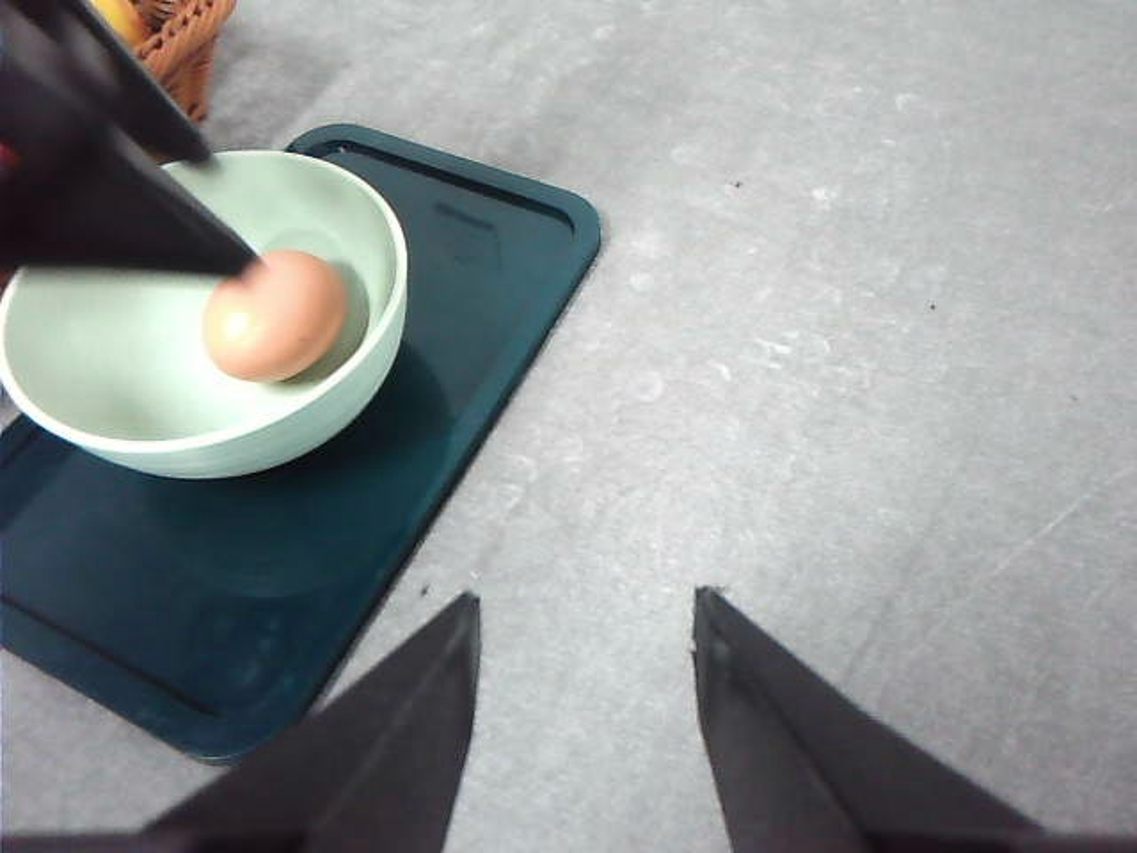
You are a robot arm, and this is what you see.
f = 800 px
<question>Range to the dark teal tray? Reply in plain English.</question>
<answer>I'd estimate 269 mm.</answer>
